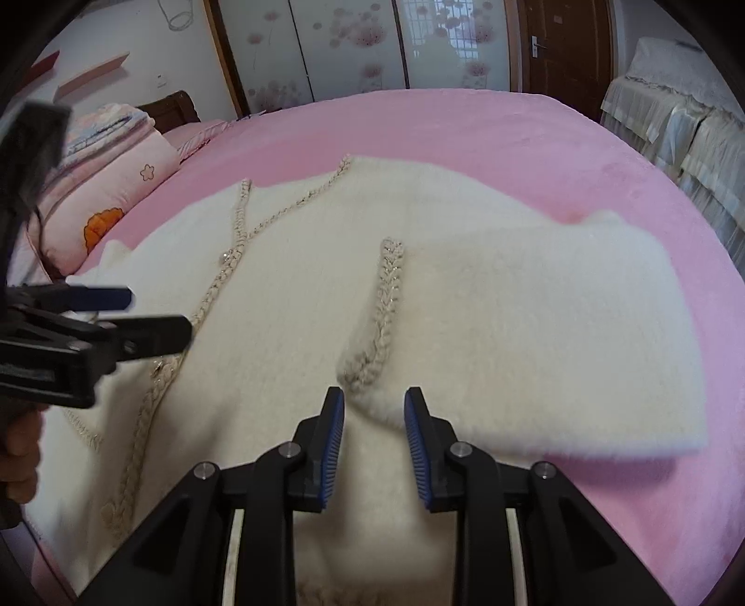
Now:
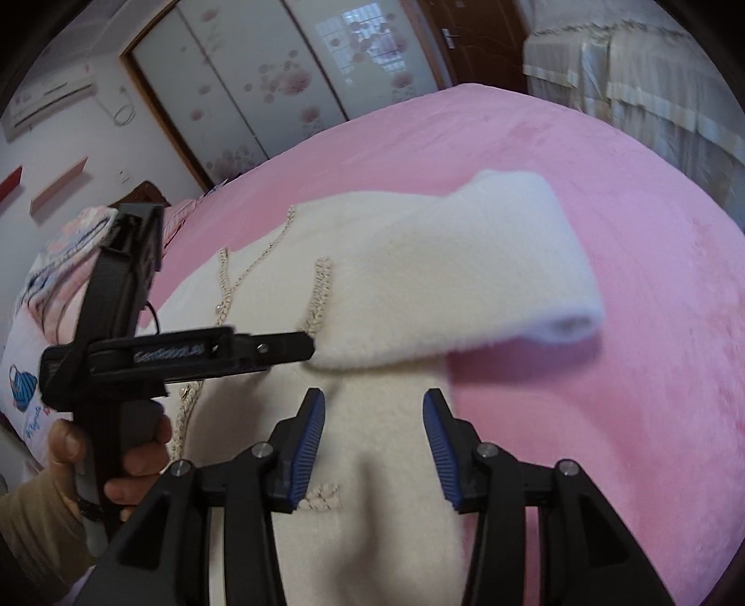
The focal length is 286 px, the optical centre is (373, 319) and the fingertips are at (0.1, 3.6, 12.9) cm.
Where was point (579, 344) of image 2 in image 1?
[662, 462]
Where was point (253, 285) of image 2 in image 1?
[277, 241]
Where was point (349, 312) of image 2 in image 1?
[426, 335]
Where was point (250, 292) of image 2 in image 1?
[272, 249]
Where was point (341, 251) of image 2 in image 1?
[417, 238]
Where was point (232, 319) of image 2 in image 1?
[240, 280]
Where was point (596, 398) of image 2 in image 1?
[655, 517]
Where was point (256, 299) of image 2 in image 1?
[280, 263]
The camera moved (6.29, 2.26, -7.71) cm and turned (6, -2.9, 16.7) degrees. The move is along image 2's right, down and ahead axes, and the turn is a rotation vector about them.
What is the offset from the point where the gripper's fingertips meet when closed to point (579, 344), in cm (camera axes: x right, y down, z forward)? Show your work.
Match in image 1: (662, 462)
Lens distortion: too large to triangulate
Depth by eye ≈ 14.7 cm
Right of the camera ≈ 13.1 cm
Down from the camera ≈ 1.6 cm
Offset = (right, down, depth) - fingertips = (13.1, 1.6, 14.7) - (0.1, 3.6, 12.9) = (13.0, -2.0, 1.8) cm
Would the fingertips close on that exact spot? no
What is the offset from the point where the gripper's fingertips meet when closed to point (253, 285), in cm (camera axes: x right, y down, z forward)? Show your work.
Match in image 1: (277, 241)
Lens distortion: too large to triangulate
Depth by eye ≈ 33.1 cm
Right of the camera ≈ -15.0 cm
Down from the camera ≈ -4.2 cm
Offset = (right, down, depth) - fingertips = (-15.0, -4.2, 33.1) - (0.1, 3.6, 12.9) = (-15.1, -7.8, 20.2) cm
Would the fingertips close on that exact spot? no
